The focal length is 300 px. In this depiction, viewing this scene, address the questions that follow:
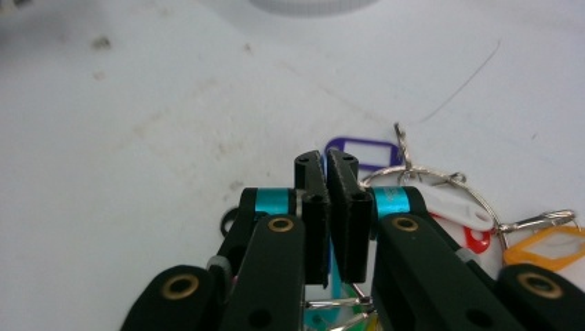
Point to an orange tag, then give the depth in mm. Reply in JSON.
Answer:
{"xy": [545, 248], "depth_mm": 146}

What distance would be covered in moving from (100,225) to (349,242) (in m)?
0.17

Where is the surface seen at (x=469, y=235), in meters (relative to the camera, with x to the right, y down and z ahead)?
(0.090, 0.036, 0.152)

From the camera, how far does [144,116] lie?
0.23 metres

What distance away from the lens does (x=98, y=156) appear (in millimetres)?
215

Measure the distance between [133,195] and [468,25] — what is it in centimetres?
29.5

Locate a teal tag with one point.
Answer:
(331, 286)

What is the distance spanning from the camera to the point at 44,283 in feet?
0.54

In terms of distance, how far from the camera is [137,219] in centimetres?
18.1

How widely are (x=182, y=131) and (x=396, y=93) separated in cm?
15.8

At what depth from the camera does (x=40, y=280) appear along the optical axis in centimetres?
16.6

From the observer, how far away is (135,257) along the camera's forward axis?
16.7cm

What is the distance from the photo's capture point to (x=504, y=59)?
0.23m

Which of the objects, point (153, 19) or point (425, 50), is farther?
point (153, 19)

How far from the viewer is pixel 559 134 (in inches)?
7.21

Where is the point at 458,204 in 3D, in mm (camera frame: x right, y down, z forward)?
(88, 21, 158)

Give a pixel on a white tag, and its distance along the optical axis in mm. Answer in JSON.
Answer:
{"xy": [457, 207], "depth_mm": 157}

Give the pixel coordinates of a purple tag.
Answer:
[359, 151]

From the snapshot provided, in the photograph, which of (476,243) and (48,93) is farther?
(48,93)

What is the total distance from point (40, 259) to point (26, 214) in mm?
40
